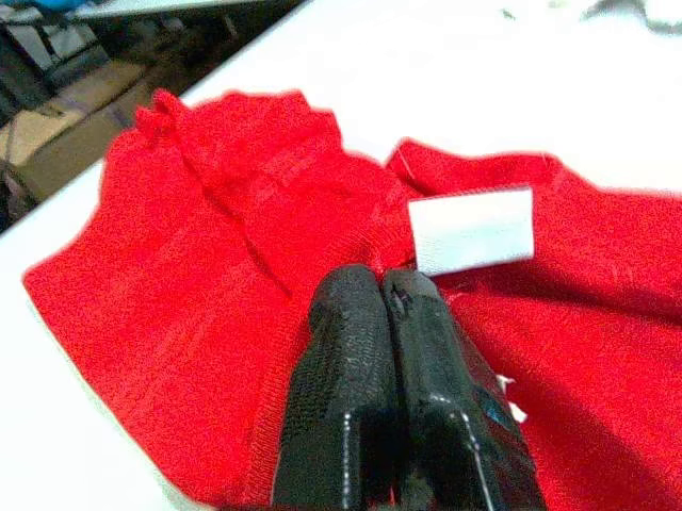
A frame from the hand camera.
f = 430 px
Side to side, the width of the white label is about 0.017 m.
The estimated length of the white label is 0.029 m.
The white label sits 0.097 m from the camera.
